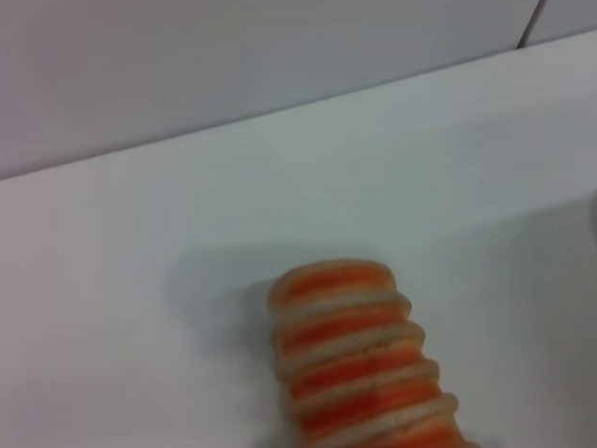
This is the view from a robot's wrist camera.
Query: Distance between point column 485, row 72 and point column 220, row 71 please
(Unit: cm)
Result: Approximately 15.3 cm.
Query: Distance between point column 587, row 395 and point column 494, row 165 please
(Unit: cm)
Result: Approximately 11.8 cm.
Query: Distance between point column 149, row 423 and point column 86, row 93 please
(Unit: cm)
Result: Approximately 14.5 cm.
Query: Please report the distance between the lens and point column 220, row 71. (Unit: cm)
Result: 27.4 cm.
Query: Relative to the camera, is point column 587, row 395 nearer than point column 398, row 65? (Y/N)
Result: Y
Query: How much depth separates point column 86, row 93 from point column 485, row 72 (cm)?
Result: 7.1 cm farther.
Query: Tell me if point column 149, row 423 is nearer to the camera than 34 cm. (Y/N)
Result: Y
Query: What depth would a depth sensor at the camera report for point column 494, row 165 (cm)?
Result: Maybe 30.2 cm.
